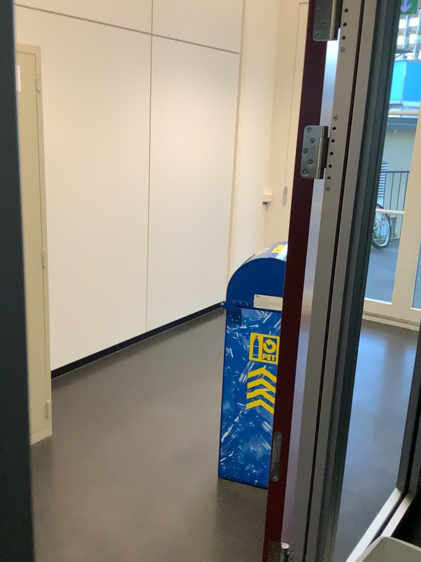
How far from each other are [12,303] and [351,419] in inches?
124

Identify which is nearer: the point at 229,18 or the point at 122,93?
the point at 122,93

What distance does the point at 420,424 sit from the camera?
8.01 ft

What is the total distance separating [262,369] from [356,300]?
116cm

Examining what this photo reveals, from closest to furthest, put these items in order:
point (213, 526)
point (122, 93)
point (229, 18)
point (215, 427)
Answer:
point (213, 526) → point (215, 427) → point (122, 93) → point (229, 18)

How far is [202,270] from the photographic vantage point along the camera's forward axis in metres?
4.92

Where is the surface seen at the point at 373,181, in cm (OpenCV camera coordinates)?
(37, -22, 133)

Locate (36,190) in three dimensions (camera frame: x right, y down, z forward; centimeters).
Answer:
(-78, -41, 263)

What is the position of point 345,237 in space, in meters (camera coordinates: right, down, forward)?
(0.31, -0.10, 1.37)

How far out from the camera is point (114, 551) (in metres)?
2.22

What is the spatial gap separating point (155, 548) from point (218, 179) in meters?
3.21

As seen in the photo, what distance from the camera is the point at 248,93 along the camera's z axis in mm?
4875

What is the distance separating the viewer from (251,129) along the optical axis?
498cm

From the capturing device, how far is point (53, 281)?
3.23 meters

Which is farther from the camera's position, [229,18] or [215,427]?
[229,18]

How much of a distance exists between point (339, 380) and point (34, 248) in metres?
1.67

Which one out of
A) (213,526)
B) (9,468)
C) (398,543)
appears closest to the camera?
(9,468)

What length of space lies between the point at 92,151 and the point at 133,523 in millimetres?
2169

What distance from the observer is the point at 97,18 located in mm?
3415

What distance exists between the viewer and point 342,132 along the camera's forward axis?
51.7 inches

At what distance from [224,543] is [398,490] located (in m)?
0.72

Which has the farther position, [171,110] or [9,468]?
[171,110]

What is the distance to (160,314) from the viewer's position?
4.55 meters
